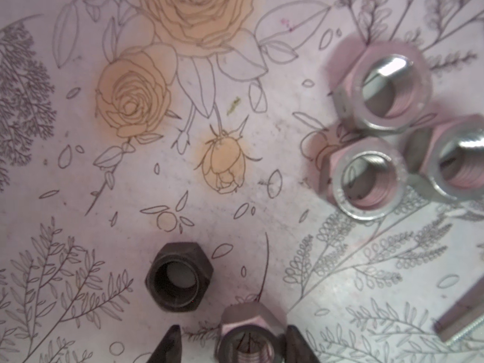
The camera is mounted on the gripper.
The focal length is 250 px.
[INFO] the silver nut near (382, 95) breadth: 2.4 cm.
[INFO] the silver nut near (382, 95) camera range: 8.2 cm.
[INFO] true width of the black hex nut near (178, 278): 2.0 cm.
